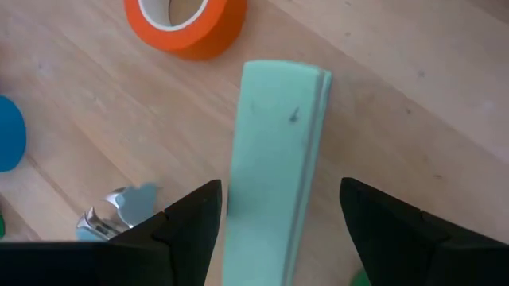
Question: depth from camera for the stapler at (274, 171)
Report lengths in inches.
Answer: It's about 3.8 inches away.

Question: In gripper terms, how much left/right and up/down until the tool tip points at the stapler at (274, 171) (inches)?
Answer: That's 0.1 inches left and 0.5 inches up.

